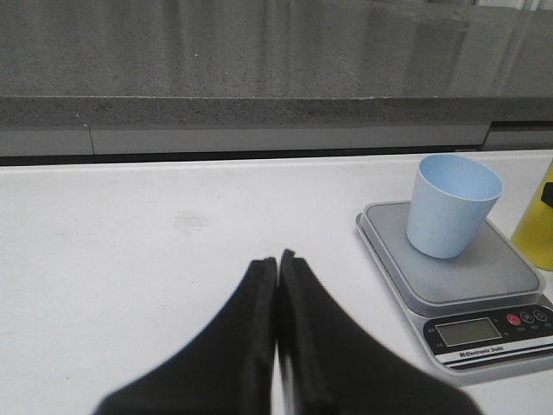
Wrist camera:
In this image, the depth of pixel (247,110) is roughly 0.554 m.
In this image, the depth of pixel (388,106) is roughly 0.593 m.
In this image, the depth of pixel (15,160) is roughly 0.555 m.
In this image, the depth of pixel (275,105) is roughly 0.557 m.
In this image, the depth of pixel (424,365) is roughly 0.361 m.
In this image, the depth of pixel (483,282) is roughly 0.395 m.
